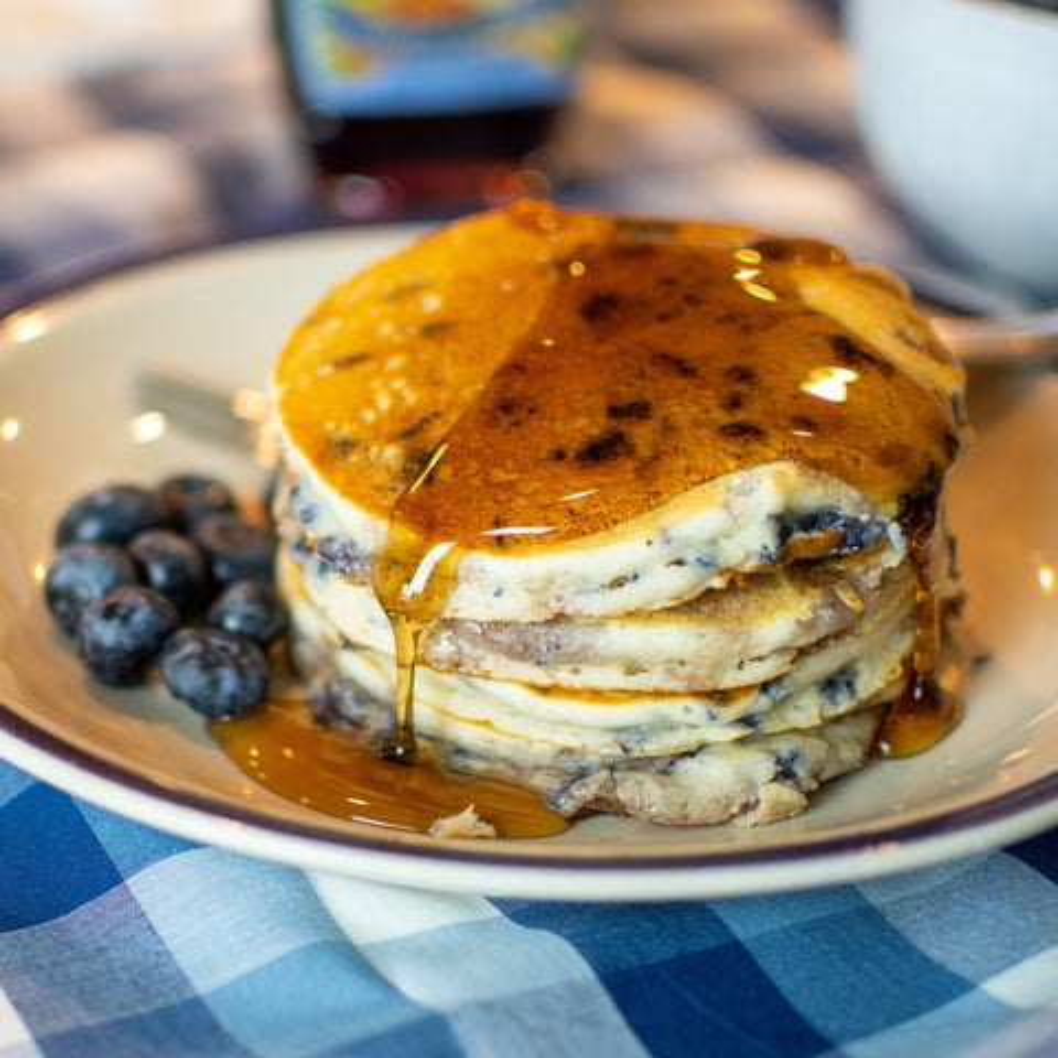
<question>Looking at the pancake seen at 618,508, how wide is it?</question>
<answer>9 cm</answer>
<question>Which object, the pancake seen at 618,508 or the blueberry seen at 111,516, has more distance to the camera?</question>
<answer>the blueberry</answer>
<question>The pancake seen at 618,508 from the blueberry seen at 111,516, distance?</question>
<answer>10 cm</answer>
